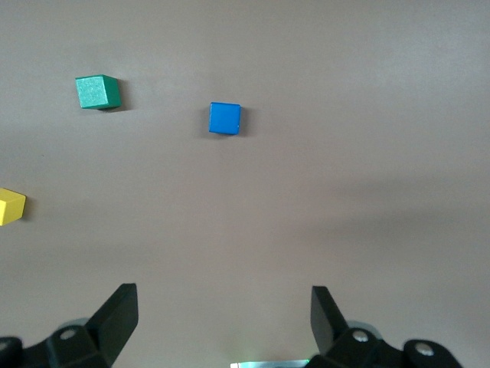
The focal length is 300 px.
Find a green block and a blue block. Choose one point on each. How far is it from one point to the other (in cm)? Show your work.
Green block: at (97, 91), depth ~ 49.0 cm
Blue block: at (223, 114), depth ~ 48.8 cm
Gap across the image ~ 21.5 cm
Depth gap = 49.0 - 48.8 = 0.2 cm
Total distance = sqrt(gap across the image**2 + depth gap**2) = sqrt(21.5**2 + 0.2**2) = 21.5 cm
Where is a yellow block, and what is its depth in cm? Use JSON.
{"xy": [12, 202], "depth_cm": 54.3}
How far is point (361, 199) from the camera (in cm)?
56.9
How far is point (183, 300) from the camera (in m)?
0.62
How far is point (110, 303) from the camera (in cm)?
12.9
